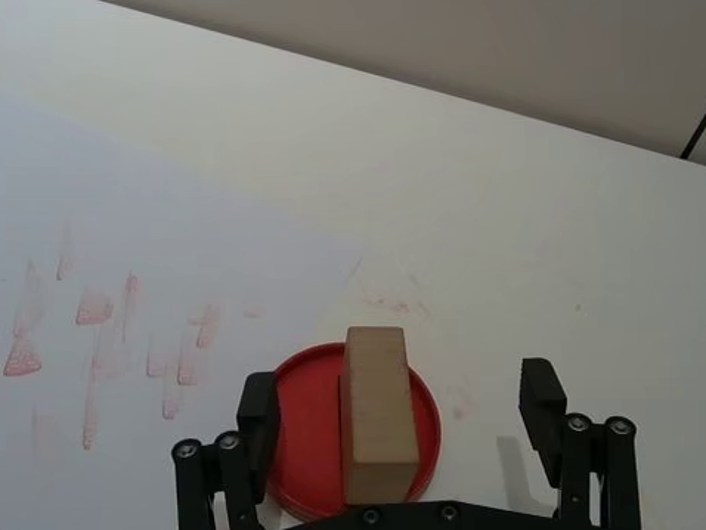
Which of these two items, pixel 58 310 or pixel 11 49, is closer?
pixel 58 310

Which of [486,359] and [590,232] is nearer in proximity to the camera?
[486,359]

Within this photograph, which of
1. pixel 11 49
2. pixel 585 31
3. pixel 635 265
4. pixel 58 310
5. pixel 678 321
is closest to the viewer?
pixel 58 310

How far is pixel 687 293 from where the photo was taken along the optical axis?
0.938 feet

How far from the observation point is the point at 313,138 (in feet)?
1.092

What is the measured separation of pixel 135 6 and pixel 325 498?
1.233 ft

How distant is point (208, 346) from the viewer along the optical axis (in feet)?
0.766

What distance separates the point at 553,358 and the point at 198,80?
0.261 meters

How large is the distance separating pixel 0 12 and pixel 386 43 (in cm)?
25.2

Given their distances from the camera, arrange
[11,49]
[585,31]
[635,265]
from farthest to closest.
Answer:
[11,49] > [585,31] > [635,265]

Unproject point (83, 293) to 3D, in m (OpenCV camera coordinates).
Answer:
(-0.110, 0.011, 0.243)

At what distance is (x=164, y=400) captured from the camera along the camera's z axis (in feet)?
0.705

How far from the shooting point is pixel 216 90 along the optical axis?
352 mm

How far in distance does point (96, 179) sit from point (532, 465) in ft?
0.780

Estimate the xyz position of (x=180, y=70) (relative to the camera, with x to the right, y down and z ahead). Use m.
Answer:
(-0.107, -0.122, 0.363)

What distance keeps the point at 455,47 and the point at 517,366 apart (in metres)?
0.216

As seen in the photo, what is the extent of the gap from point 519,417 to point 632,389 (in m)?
0.057

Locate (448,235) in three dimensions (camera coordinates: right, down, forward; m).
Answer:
(0.049, -0.015, 0.295)

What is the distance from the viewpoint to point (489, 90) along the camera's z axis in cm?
37.5

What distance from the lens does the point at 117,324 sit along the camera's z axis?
0.771 feet

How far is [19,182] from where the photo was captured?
28.1cm

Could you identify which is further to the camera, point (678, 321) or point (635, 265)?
point (635, 265)

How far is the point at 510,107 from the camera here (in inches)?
14.88
